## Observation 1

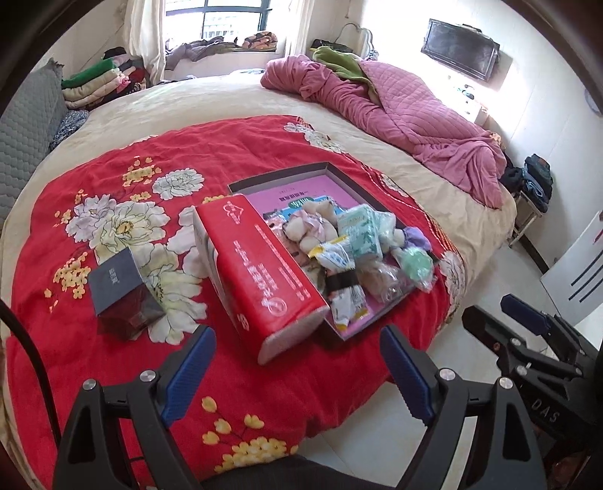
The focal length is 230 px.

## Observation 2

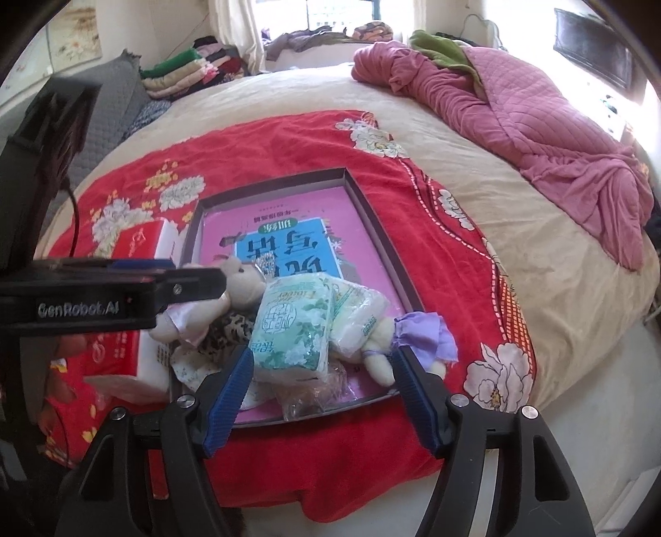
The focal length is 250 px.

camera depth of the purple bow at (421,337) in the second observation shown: 167 mm.
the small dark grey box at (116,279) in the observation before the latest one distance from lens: 205 mm.
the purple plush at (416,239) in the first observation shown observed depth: 322 mm.
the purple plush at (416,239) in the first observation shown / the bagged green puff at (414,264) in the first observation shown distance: 72 mm.
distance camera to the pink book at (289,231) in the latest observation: 312 mm.
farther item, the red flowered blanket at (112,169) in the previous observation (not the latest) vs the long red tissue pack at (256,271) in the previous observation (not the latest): The red flowered blanket.
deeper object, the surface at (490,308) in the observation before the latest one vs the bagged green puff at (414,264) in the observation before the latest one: The surface at (490,308) in the observation before the latest one.
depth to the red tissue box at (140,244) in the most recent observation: 211 mm.
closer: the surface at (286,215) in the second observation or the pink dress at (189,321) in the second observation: The pink dress at (189,321) in the second observation.
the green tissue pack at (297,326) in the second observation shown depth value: 153 mm.
